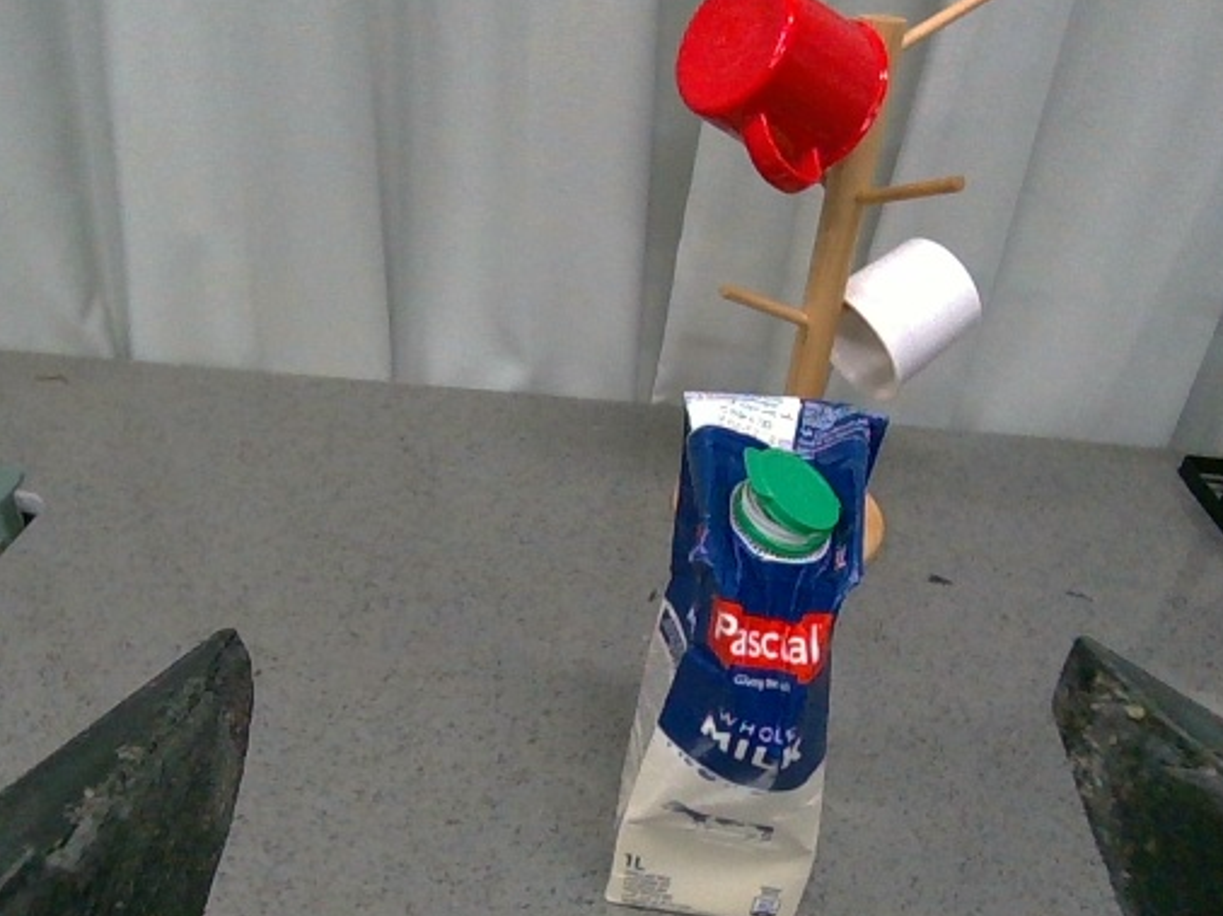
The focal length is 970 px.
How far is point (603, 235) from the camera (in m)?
0.65
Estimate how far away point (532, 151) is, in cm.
62.6
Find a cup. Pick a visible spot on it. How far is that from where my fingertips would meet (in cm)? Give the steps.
Where the fingertips would meet: at (655, 667), depth ≈ 10.2 cm
Cup: at (791, 76), depth ≈ 40.0 cm
Ahead = object depth - fingertip depth = 40.0 - 10.2 = 29.8 cm
Right of the fingertips ≈ 8.7 cm
Down from the fingertips ≈ -19.1 cm
Straight-line distance = √(ahead² + right² + down²) = √(29.8² + 8.7² + (-19.1)²) = 36.4 cm
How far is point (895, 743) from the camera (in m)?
0.46
